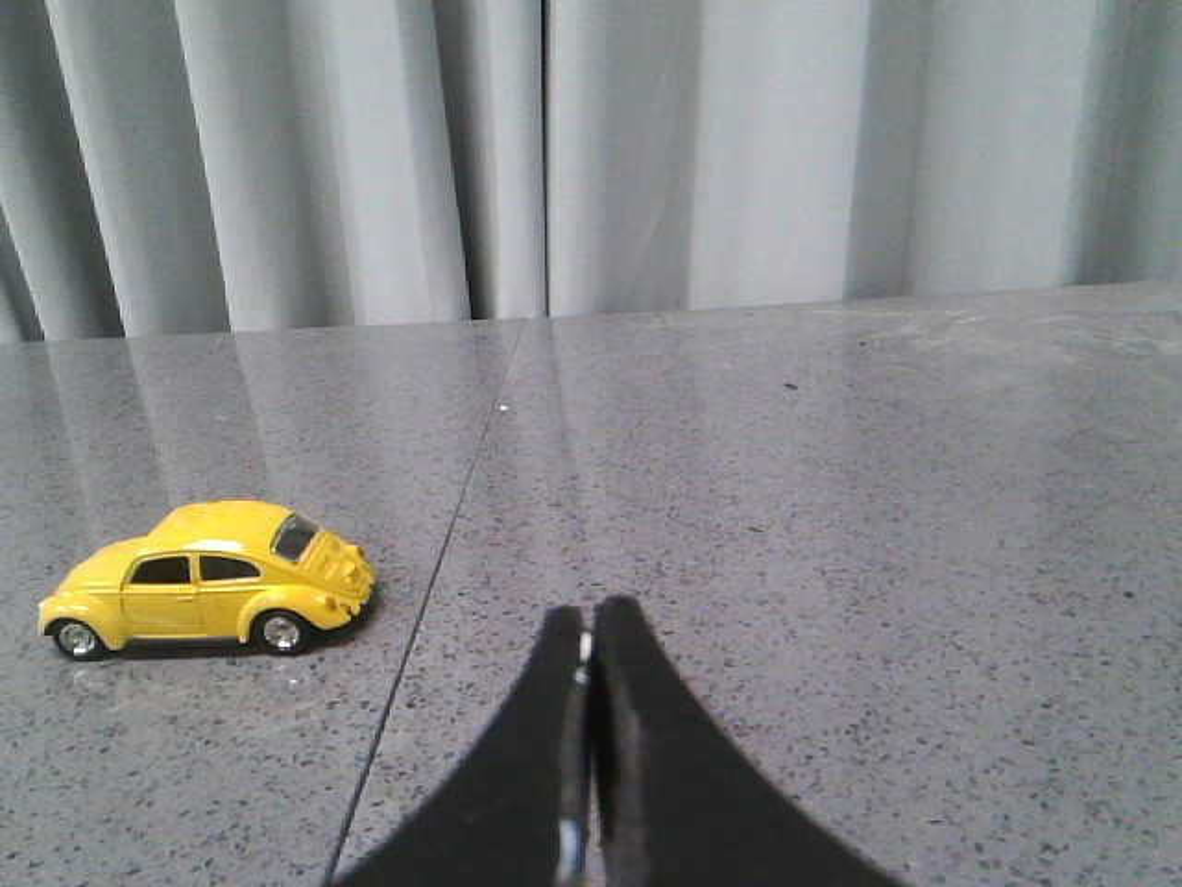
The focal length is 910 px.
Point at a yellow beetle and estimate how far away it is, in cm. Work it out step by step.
Location: (248, 571)
Edge pixels: (204, 503), (207, 638)
Size in pixels = sqrt((207 - 204)^2 + (638 - 503)^2) = 135 px
True size ≈ 4.7 cm
Depth = focal length * true size / size in pixels = 910 * 4.7 / 135 = 31.7 cm
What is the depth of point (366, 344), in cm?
65.7
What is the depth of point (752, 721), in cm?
25.5
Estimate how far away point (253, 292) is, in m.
0.710
